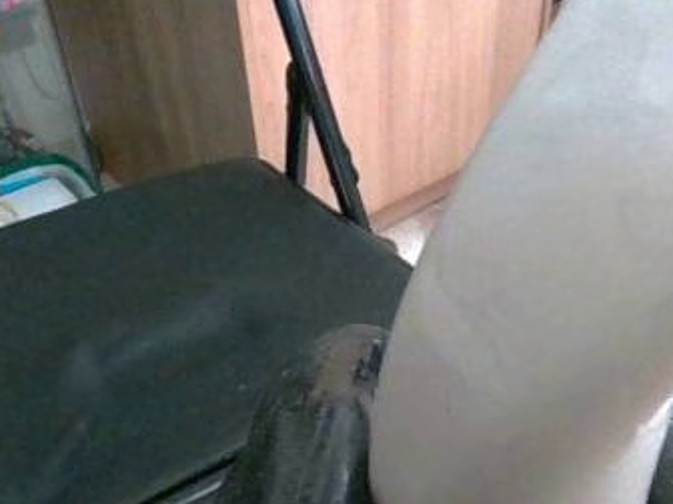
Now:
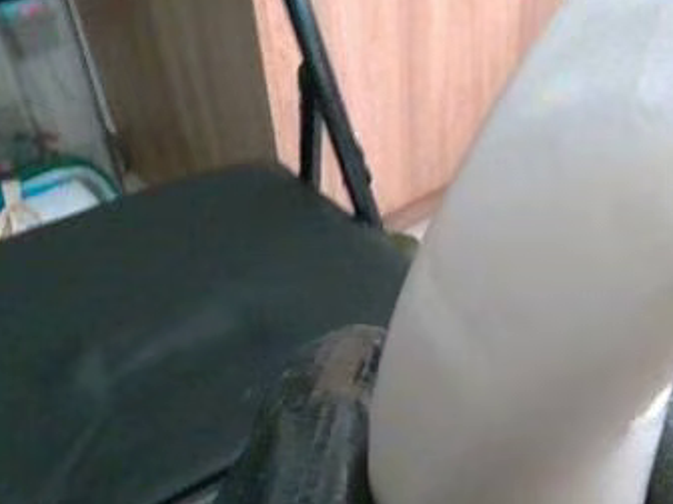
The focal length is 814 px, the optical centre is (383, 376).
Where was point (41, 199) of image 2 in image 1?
[17, 196]
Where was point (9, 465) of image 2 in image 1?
[0, 458]
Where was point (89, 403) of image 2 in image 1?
[80, 397]
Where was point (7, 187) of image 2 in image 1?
out of view
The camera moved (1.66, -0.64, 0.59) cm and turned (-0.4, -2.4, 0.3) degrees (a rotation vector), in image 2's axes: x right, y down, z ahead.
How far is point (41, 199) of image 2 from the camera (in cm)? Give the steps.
Same point in image 1: (17, 196)
Lens distortion: small
Without the rotation = (17, 196) rotated by (0.4, 2.4, -0.3) degrees = (56, 195)
Disparity in x = 56 - 41 = 15 px
Pixels from centre = 56 - 383 = -327 px
Depth = (focal length · move right - pixels from centre · move ahead) / disparity = (814 · 1.66 - (-327) · 0.59) / 15 = (1351.24 - (-192.93)) / 15 = 1544.17 / 15 = 102.9 cm
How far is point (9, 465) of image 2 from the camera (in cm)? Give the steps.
Same point in image 1: (0, 458)
Lens distortion: small
Without the rotation = (0, 458) rotated by (0.4, 2.4, -0.3) degrees = (42, 453)
Disparity in x = 42 - 9 = 33 px
Pixels from centre = 42 - 383 = -341 px
Depth = (focal length · move right - pixels from centre · move ahead) / disparity = (814 · 1.66 - (-341) · 0.59) / 33 = (1351.24 - (-201.19)) / 33 = 1552.43 / 33 = 47.0 cm
